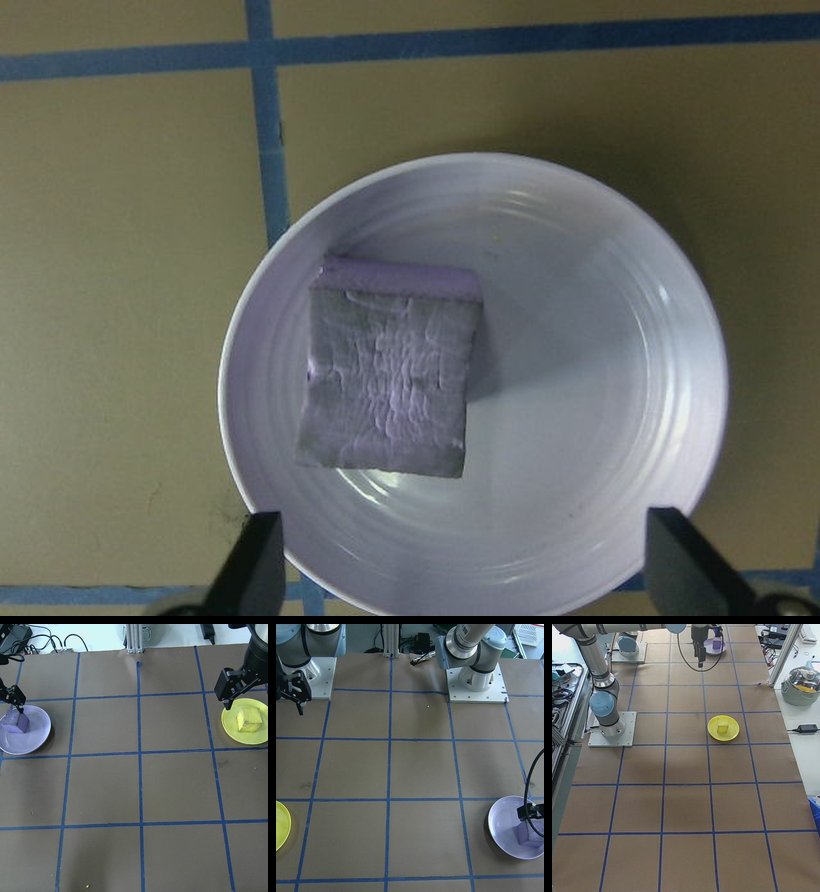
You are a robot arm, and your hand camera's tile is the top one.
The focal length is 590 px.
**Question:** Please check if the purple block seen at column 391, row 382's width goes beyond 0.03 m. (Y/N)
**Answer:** Y

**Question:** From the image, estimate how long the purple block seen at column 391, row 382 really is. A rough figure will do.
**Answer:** roughly 0.08 m

